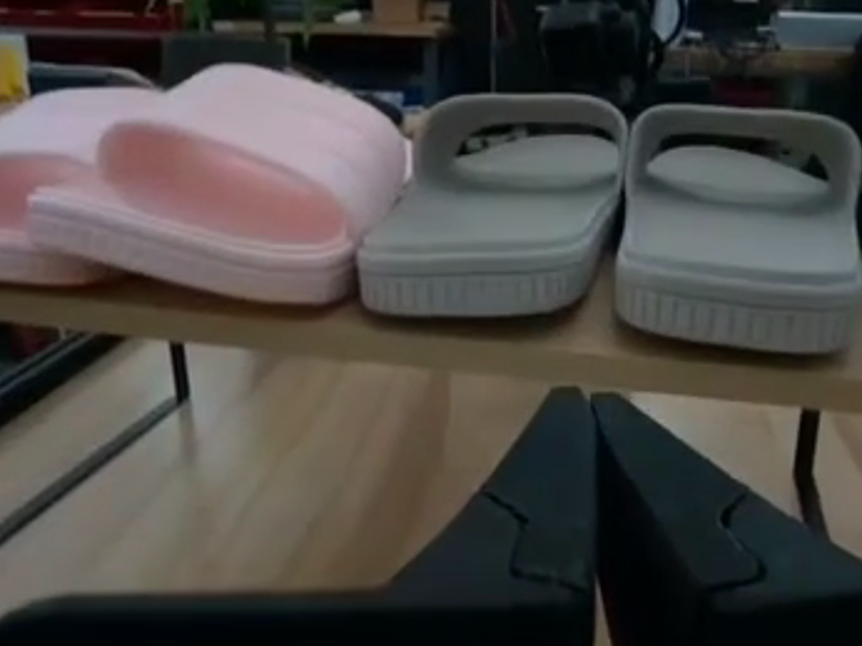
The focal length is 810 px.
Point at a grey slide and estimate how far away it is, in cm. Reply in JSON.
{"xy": [741, 268], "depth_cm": 24.7}
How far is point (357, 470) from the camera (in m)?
0.47
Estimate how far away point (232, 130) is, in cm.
28.4
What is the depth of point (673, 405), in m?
0.55
